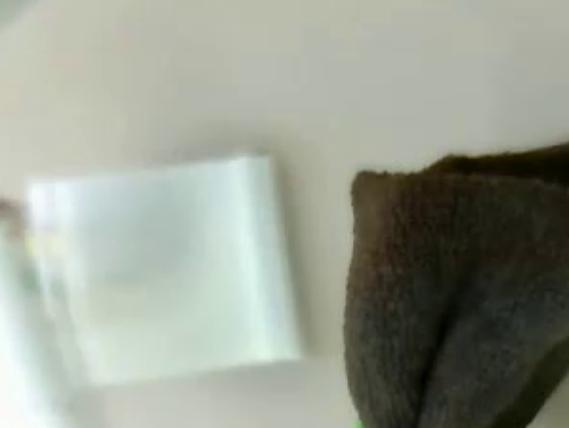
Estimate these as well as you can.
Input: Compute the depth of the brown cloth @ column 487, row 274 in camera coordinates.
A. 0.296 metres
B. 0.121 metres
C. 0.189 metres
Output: B. 0.121 metres
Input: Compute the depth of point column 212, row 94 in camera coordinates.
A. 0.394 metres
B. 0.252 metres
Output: A. 0.394 metres
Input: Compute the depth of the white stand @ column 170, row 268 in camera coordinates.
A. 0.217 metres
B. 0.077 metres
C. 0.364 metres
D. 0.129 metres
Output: C. 0.364 metres
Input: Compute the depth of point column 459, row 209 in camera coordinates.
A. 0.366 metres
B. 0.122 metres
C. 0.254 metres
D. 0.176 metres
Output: B. 0.122 metres
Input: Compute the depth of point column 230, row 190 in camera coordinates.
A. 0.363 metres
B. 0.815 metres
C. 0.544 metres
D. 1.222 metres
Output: A. 0.363 metres
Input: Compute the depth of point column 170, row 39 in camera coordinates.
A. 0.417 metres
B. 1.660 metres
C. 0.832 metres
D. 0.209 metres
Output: A. 0.417 metres
